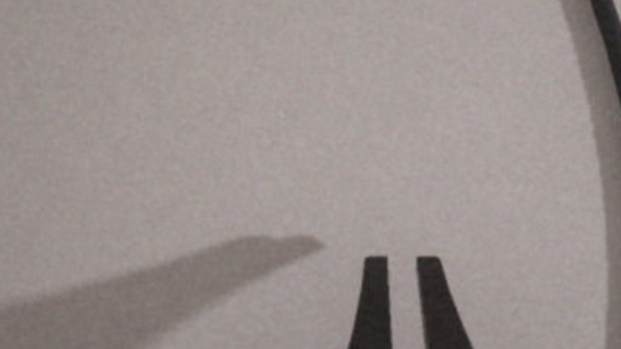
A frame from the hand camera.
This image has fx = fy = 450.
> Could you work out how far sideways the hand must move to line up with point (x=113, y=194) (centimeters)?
Left: 8.9 cm
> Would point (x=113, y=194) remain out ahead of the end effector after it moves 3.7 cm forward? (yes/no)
No
